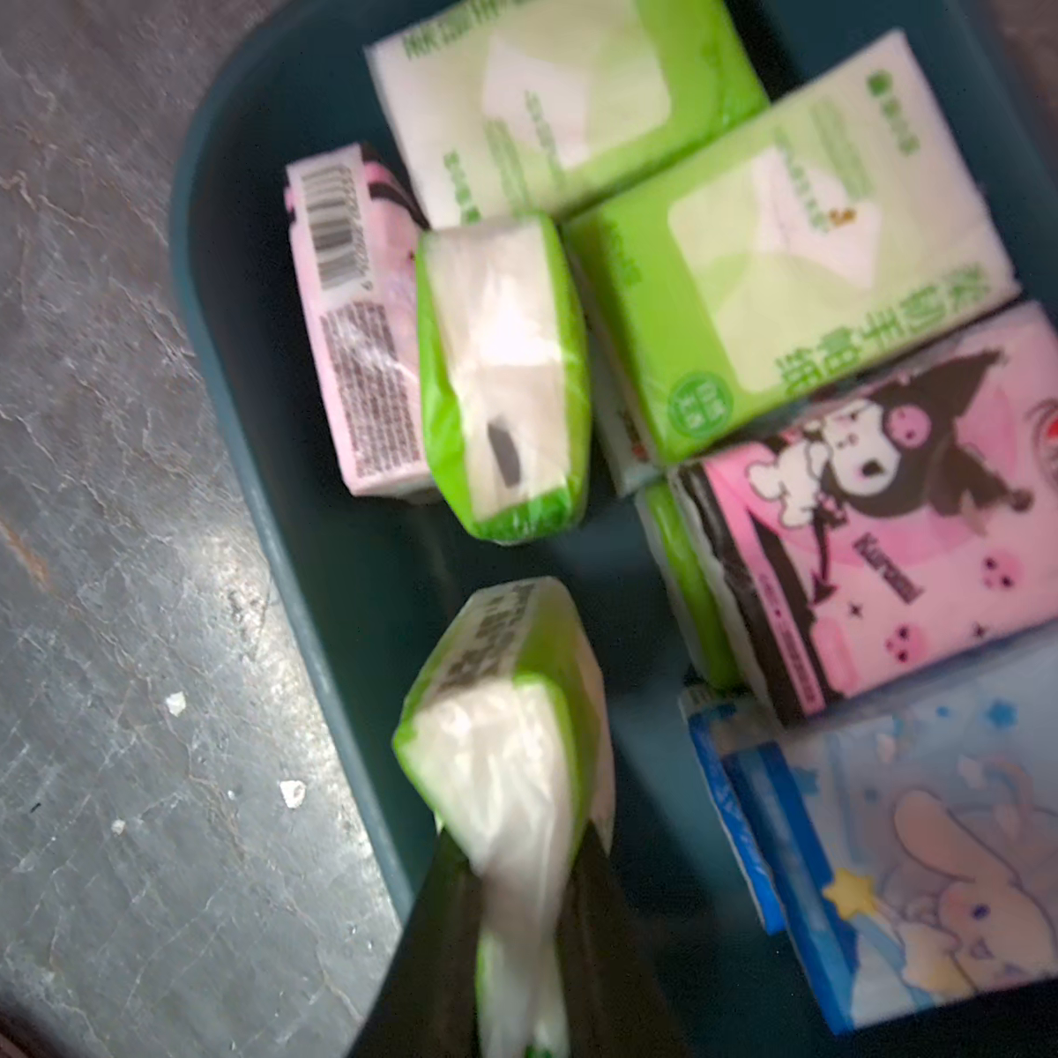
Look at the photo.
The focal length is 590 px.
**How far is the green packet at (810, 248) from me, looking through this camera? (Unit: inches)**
4.6 inches

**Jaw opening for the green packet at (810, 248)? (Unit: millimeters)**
50 millimeters

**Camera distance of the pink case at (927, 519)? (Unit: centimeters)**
11.2 centimeters

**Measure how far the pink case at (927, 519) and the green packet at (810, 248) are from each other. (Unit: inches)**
2.1 inches

